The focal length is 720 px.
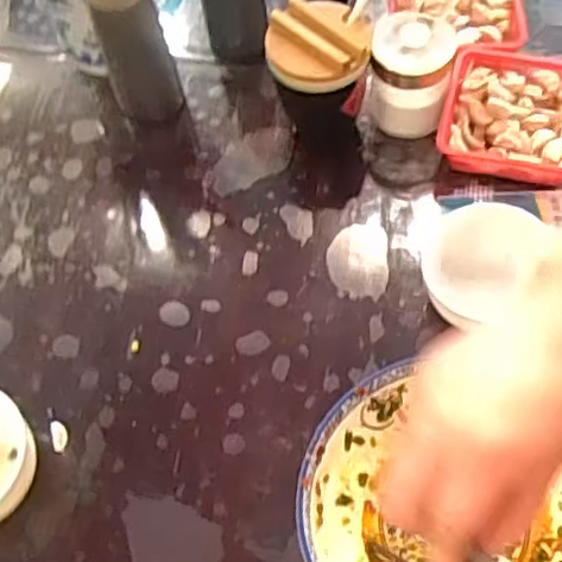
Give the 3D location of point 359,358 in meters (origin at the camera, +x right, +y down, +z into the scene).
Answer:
(0.066, 0.066, 0.596)

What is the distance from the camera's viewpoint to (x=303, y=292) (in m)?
0.634

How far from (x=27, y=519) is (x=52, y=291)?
199 mm

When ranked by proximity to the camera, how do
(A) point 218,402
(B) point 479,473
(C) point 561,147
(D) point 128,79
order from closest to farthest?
(B) point 479,473, (A) point 218,402, (C) point 561,147, (D) point 128,79

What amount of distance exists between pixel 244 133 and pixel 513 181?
26.1 centimetres

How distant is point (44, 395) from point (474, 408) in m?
0.412

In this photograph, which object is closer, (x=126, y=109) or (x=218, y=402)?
(x=218, y=402)

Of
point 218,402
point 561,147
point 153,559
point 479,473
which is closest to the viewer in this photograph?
point 479,473

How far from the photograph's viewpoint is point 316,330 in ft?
2.009

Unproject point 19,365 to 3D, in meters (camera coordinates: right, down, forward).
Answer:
(-0.209, 0.071, 0.608)

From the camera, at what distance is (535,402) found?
0.920 feet

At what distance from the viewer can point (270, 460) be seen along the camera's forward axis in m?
0.556

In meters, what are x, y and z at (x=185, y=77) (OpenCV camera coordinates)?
(-0.090, -0.196, 0.766)

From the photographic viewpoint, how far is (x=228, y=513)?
53.9 centimetres

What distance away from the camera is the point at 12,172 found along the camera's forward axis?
2.373 ft

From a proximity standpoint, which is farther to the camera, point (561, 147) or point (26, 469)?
point (561, 147)

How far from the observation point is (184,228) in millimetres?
684

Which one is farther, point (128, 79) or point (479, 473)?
point (128, 79)

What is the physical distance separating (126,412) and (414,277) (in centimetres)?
26.8

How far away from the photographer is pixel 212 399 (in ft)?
1.932

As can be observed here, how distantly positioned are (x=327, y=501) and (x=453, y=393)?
24.2 centimetres

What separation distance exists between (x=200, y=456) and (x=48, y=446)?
118 millimetres

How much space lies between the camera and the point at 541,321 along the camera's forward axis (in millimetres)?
304
